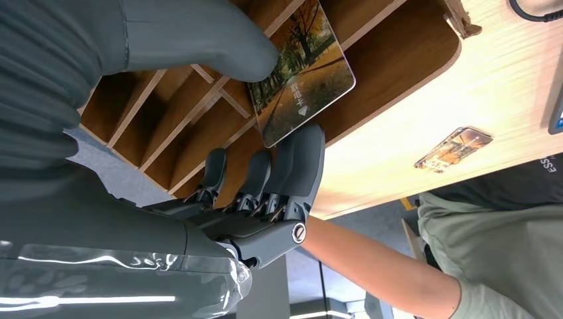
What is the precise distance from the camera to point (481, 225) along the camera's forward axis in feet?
1.31

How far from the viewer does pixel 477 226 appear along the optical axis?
0.40 meters

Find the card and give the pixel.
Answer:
[301,82]
